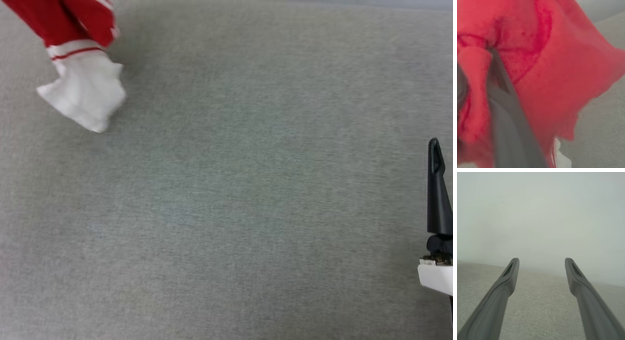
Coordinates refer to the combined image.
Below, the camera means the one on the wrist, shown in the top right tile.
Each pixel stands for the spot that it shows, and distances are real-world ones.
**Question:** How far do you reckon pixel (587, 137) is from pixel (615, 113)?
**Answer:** Around 0.054 metres.

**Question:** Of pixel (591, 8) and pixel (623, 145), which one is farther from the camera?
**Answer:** Pixel (591, 8) sits farther back.

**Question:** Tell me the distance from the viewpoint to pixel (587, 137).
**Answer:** It's roughly 0.396 metres from the lens.

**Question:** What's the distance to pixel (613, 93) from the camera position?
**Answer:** It's roughly 0.423 metres from the lens.

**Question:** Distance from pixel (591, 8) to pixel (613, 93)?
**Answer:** About 0.308 metres, straight-line.

